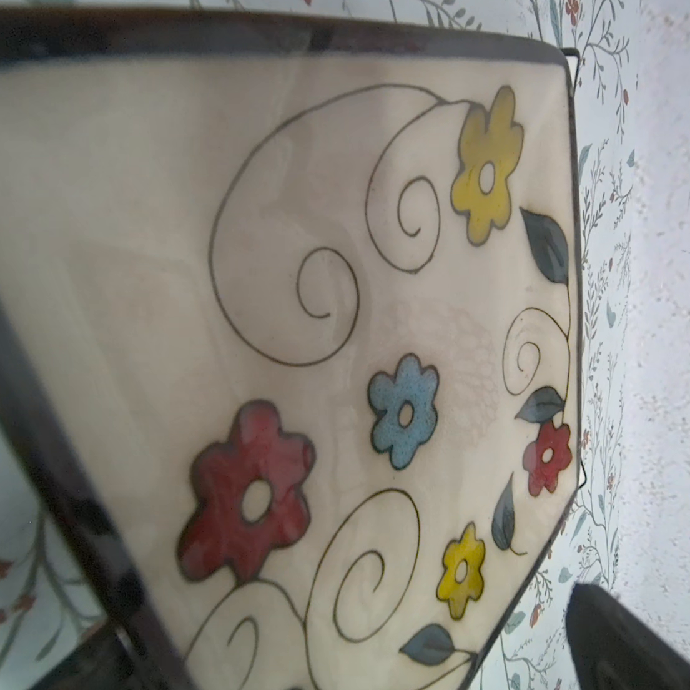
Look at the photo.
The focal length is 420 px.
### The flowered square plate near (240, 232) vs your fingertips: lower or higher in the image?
Higher.

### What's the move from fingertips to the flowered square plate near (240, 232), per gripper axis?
0.027 m to the left, then 0.072 m up, then 0.030 m forward.

